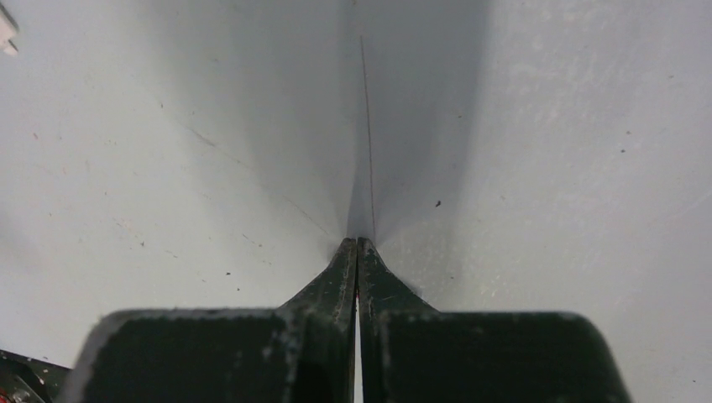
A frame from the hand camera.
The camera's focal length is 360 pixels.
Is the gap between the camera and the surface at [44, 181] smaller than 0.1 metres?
no
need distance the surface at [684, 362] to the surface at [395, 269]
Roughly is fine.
12 centimetres
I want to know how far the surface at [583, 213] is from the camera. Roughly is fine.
12 centimetres
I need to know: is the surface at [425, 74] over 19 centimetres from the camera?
no
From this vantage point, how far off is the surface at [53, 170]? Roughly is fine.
17 centimetres
